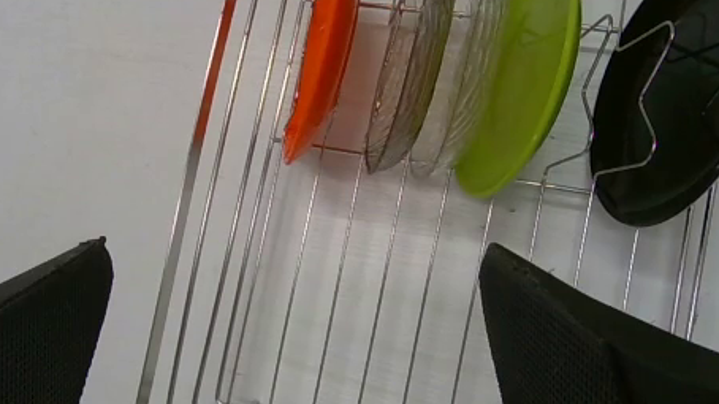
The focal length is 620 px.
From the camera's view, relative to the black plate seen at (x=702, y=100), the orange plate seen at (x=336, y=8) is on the left.
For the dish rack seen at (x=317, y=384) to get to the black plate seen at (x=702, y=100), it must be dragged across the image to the right.
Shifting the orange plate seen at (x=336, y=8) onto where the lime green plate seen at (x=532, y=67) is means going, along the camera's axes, 0.103 m to the right, 0.031 m down and 0.002 m back.
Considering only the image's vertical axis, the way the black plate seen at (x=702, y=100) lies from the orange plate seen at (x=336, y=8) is down.
